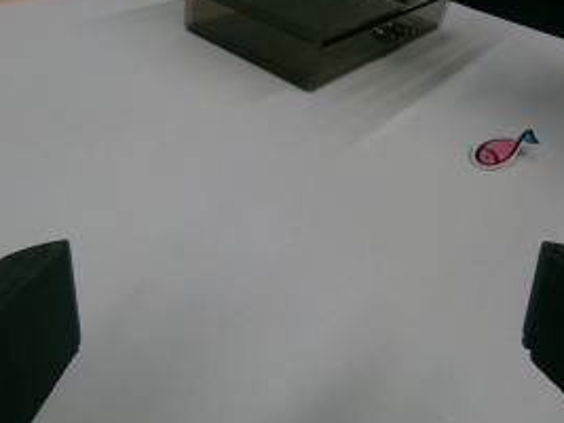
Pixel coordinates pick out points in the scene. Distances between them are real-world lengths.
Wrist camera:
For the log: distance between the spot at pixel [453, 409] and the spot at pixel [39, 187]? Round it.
about 21 cm
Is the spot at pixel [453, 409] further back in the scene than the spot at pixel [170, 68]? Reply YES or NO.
NO
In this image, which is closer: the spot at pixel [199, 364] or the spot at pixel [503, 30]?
the spot at pixel [199, 364]
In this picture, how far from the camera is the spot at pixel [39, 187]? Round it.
about 22 cm
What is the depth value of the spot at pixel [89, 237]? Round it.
about 21 cm
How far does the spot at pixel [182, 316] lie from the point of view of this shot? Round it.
about 18 cm
